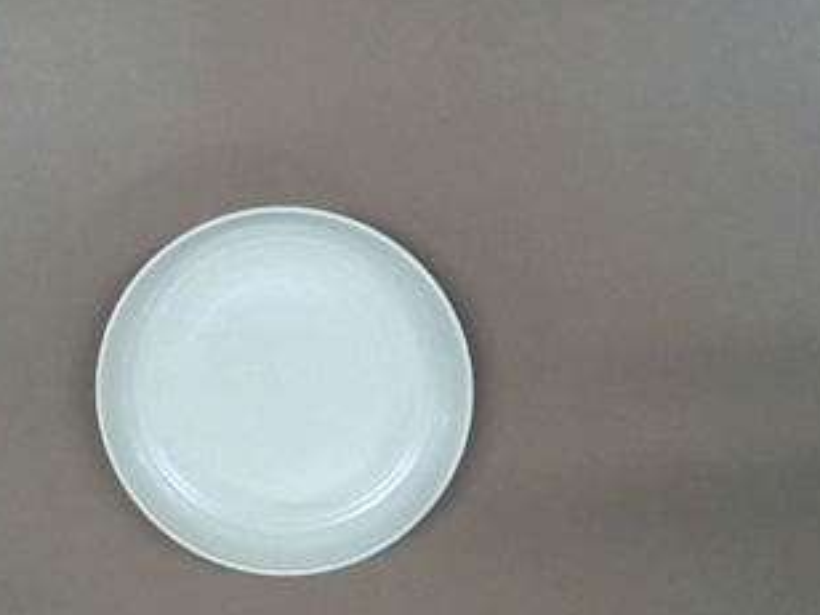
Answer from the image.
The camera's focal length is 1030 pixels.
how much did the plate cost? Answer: Can't tell the plate's price from a photo.
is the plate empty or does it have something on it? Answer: The plate is empty.
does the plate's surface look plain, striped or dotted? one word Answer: Plain
narrower than 4 inches, the beige plate at [280, 387]? Answer: Nope.
